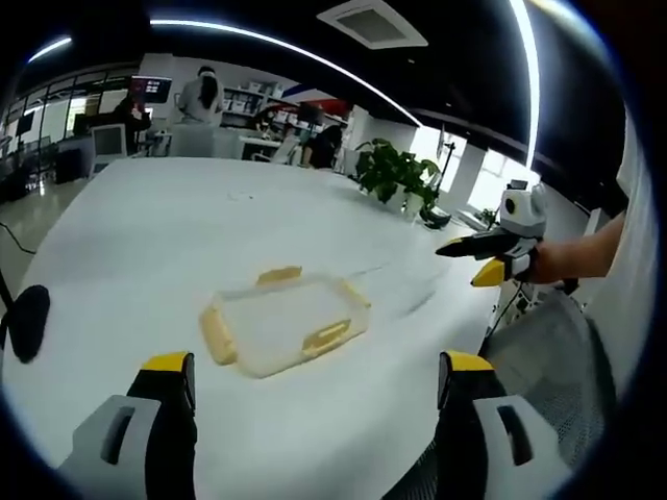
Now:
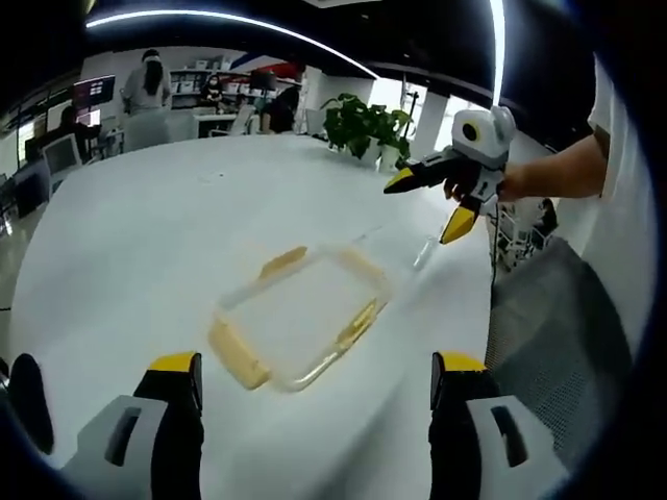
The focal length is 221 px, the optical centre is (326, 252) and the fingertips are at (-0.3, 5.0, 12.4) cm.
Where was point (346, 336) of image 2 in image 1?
[311, 345]
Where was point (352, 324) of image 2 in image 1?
[318, 334]
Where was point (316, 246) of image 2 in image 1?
[315, 271]
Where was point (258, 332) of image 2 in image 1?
[241, 324]
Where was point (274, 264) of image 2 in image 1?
[271, 275]
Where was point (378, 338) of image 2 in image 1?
[346, 356]
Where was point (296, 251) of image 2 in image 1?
[292, 269]
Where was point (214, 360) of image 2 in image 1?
[199, 337]
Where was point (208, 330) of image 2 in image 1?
[201, 312]
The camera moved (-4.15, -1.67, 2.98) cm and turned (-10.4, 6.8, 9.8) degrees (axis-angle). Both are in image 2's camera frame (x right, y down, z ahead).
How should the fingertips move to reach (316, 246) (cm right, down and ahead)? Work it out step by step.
Same point in image 1: (315, 271)
Lens distortion: small
Corrected for the turn = (315, 271) rotated by (10.4, -6.8, -9.8) degrees = (288, 235)
Shift in x = 288 − 316 = -28 px
Pixels from centre = 288 − 326 = -38 px
Depth = (focal length × move right − pixels from centre × move ahead) / shift = (221 × (-4.15) − (-38) × 2.98) / (-28) = (-917.15 − (-113.24)) / (-28) = -803.91 / (-28) = 28.7 cm
Right of the camera = (x − centre x) × depth / focal length = (316 − 326) × 28.7 / 221 = -1.3 cm
Down from the camera = (y − centre y) × depth / focal length = (246 − 252) × 28.7 / 221 = -0.8 cm
Offset = (right, down, depth) − fingertips = (-1.3, -0.8, 28.7) − (-0.3, 5.0, 12.4) = (-1.0, -5.8, 16.3) cm
Would the fingertips close on that exact spot? no
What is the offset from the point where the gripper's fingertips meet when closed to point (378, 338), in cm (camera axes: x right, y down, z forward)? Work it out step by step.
Same point in image 1: (346, 356)
Lens distortion: small
Corrected for the turn = (346, 356) rotated by (10.4, -6.8, -9.8) degrees = (332, 308)
Shift in x = 332 − 378 = -46 px
Pixels from centre = 332 − 326 = 6 px
Depth = (focal length × move right − pixels from centre × move ahead) / shift = (221 × (-4.15) − 6 × 2.98) / (-46) = (-917.15 − 17.88) / (-46) = -935.03 / (-46) = 20.3 cm
Right of the camera ≈ 5.2 cm
Down from the camera ≈ 8.5 cm
Offset = (right, down, depth) − fingertips = (5.2, 8.5, 20.3) − (-0.3, 5.0, 12.4) = (5.5, 3.5, 7.9) cm
Would the fingertips close on that exact spot? no
